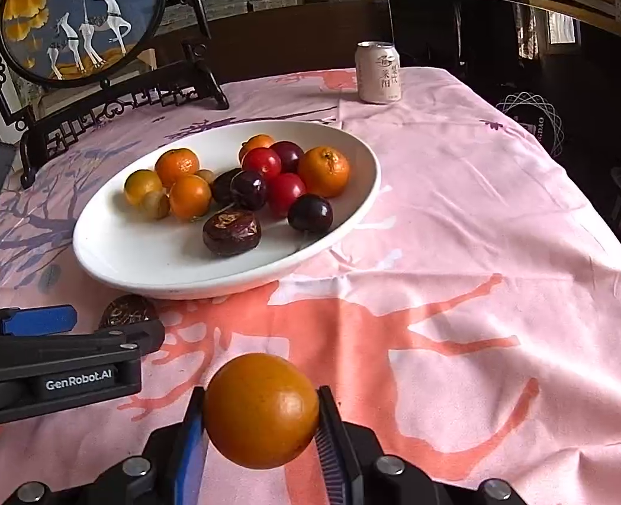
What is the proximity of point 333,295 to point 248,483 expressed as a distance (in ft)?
0.388

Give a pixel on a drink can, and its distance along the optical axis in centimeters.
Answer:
(379, 73), 46.9 centimeters

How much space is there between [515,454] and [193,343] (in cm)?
18.6

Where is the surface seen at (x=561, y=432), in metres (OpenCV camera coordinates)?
(0.126, 0.079, 0.130)

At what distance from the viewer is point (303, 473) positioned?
13.9cm

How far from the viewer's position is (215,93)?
57.0 cm

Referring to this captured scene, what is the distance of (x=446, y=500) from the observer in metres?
0.067

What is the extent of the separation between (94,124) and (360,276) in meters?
0.589

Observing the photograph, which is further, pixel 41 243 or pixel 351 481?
pixel 41 243

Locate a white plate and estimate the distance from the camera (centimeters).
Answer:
[128,251], 26.8 centimeters

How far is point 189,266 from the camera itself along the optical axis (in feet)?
0.808

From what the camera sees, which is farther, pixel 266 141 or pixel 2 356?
pixel 266 141

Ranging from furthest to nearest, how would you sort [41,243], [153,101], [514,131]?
1. [153,101]
2. [514,131]
3. [41,243]

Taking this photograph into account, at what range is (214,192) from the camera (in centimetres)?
28.9

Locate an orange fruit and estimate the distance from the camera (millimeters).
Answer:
(262, 409), 94 millimeters

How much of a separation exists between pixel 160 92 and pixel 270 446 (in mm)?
654

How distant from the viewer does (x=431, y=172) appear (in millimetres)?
322

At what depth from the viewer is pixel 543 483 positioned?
0.356 feet

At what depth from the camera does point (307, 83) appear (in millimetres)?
626

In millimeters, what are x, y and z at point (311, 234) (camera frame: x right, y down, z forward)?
(1, -13, 256)

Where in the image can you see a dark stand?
[86, 13]
